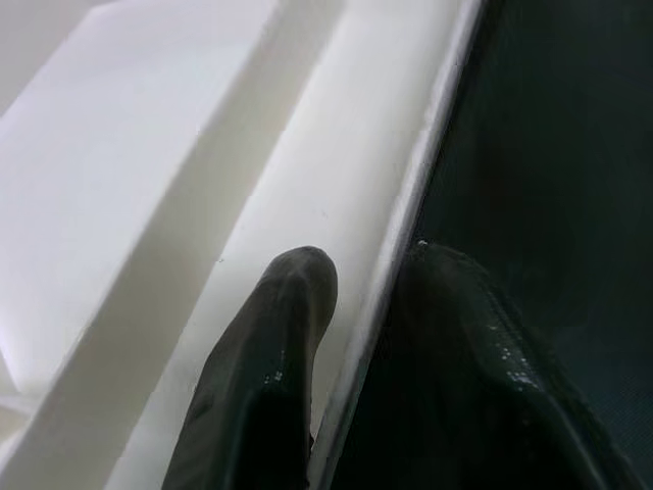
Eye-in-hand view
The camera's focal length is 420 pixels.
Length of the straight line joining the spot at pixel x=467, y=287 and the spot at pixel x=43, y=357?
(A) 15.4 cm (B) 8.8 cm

(A) 15.4 cm

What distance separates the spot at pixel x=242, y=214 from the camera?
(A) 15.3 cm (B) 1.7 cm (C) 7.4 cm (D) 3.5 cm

(A) 15.3 cm

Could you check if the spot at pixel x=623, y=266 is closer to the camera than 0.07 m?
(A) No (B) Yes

(A) No

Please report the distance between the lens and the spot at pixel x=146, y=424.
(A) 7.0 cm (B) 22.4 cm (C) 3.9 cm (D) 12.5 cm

(D) 12.5 cm

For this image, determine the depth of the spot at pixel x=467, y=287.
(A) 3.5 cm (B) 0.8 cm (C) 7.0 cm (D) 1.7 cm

(C) 7.0 cm

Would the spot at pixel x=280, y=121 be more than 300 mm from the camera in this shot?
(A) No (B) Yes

(A) No

